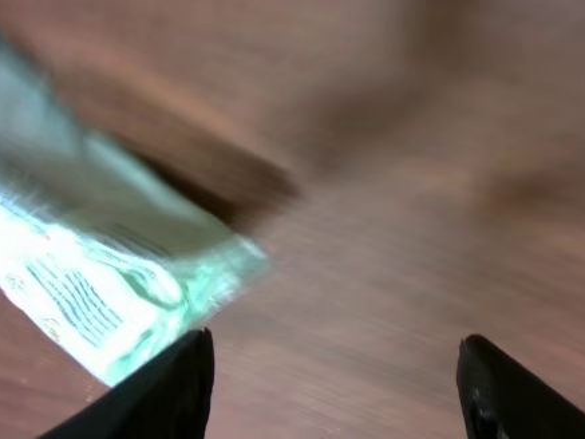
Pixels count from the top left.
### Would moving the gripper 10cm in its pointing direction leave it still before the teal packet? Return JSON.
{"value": false}

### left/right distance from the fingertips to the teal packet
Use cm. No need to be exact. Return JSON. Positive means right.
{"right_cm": -10}

